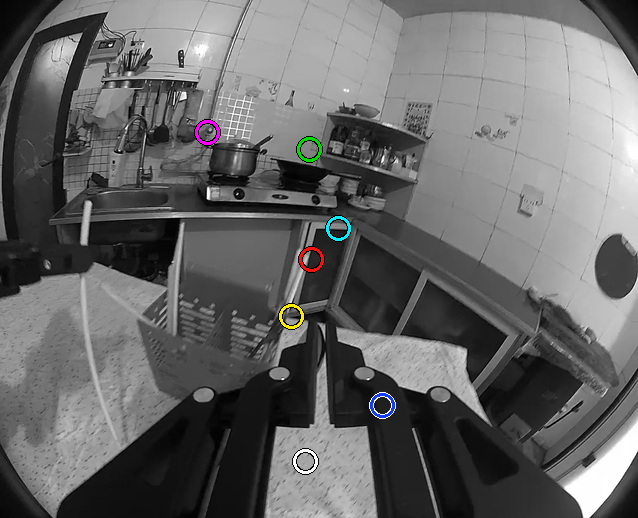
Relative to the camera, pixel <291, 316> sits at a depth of 4.9 ft.
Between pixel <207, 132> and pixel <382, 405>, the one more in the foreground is pixel <382, 405>.
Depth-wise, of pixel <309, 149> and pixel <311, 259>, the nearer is pixel <311, 259>.
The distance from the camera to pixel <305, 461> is 0.7 ft.
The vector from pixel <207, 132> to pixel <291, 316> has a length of 3.9 ft.
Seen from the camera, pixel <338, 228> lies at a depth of 4.4 ft.
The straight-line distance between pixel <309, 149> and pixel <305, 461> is 5.8 ft.
